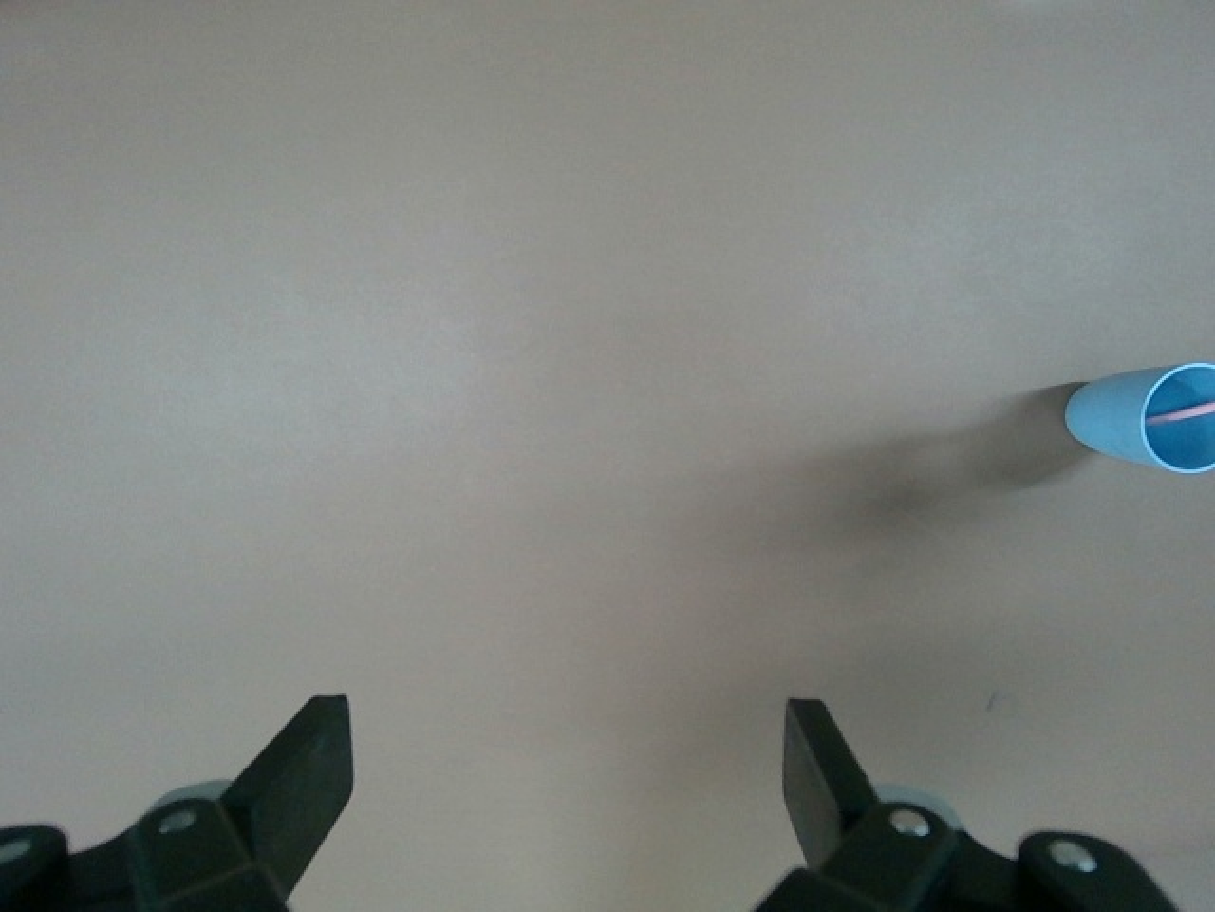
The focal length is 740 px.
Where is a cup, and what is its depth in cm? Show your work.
Pixel: (1141, 417)
Edges: (1140, 371), (1140, 462)
Apparent span = 462 - 371 = 91 px
True span ≈ 6.9 cm
Depth = focal length × true span / apparent span = 740 × 6.9 / 91 = 56.1 cm
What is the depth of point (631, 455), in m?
0.608
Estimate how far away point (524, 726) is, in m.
0.628
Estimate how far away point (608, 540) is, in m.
0.614
